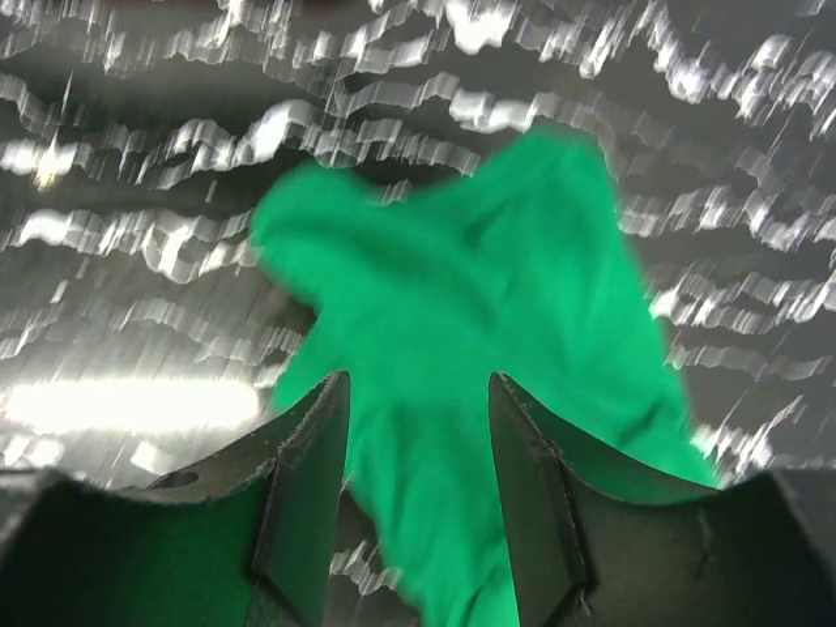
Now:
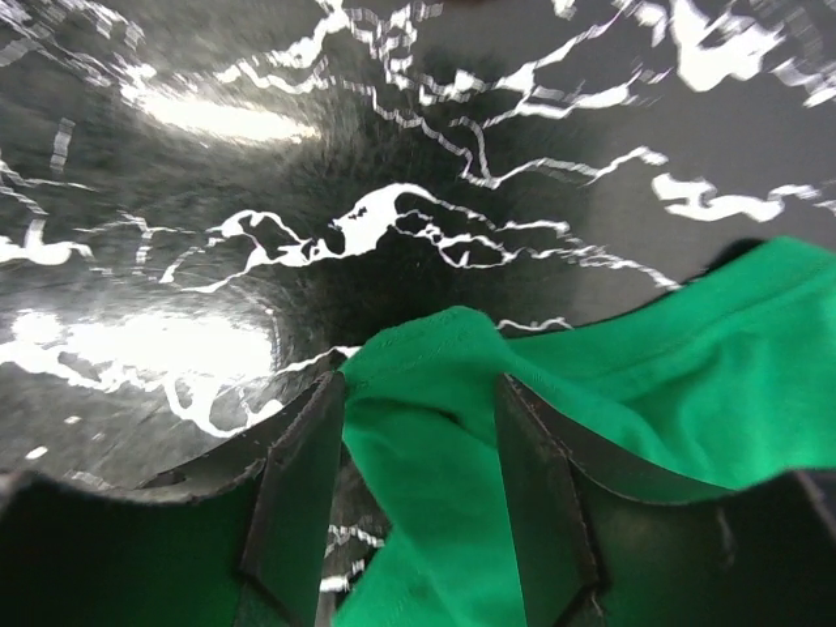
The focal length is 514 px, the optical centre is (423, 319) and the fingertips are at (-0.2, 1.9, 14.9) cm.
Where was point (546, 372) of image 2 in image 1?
[386, 216]
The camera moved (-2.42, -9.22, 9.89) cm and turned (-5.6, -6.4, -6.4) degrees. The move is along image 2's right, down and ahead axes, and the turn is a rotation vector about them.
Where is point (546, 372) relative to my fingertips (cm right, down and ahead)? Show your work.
In image 1: (386, 216)
Lens distortion: small
With the camera's turn undone = (386, 216) rotated by (5.6, 6.4, 6.4) degrees = (458, 162)
Disparity in y = 162 - 372 = -210 px
Pixels from centre = 162 - 319 = -157 px
Depth = (focal length · move down - pixels from centre · move ahead) / disparity = (514 · (-9.22) - (-157) · 9.89) / (-210) = (-4739.08 - (-1552.73)) / (-210) = -3186.35 / (-210) = 15.2 cm
Right of the camera = (x - centre x) · depth / focal length = (546 - 423) · 15.2 / 514 = 3.6 cm
Down from the camera = (y - centre y) · depth / focal length = (372 - 319) · 15.2 / 514 = 1.6 cm
Offset = (right, down, depth) - fingertips = (3.6, 1.6, 15.2) - (-0.2, 1.9, 14.9) = (3.8, -0.3, 0.3) cm
Between the fingers? maybe
